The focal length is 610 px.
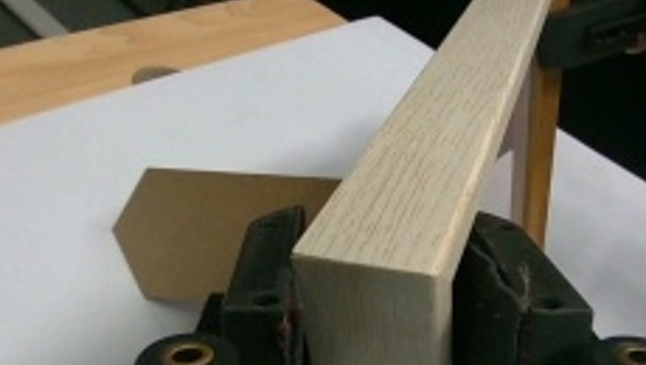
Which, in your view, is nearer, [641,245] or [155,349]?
[155,349]

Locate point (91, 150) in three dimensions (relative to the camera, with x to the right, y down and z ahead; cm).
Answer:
(-13.3, -1.8, 35.1)

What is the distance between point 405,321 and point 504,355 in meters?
0.014

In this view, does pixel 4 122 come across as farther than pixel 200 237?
Yes

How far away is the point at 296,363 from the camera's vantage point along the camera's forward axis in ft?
0.262

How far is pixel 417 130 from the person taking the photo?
0.116m

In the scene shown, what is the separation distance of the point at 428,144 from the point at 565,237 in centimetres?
35.5

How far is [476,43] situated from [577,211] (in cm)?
32.4

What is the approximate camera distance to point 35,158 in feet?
1.090

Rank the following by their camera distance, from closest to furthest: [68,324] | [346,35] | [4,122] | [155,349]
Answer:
[155,349] → [68,324] → [4,122] → [346,35]

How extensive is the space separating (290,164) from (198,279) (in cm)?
13.6

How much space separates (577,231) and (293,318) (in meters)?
0.402

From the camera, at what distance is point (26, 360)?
240mm

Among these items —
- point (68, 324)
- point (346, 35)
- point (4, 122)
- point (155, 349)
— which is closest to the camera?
point (155, 349)

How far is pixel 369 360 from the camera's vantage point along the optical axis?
8.6 centimetres

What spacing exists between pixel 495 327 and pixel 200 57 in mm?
452

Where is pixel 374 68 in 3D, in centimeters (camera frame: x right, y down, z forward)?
(4.4, -9.6, 53.0)

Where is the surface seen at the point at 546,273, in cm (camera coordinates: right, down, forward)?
(3.1, 1.3, 8.3)

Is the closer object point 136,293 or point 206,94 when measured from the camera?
point 136,293

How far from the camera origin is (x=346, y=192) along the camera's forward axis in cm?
9.5

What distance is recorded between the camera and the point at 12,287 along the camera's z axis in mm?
265

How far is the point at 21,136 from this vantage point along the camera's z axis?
34.3 centimetres

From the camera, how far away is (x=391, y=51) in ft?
1.852
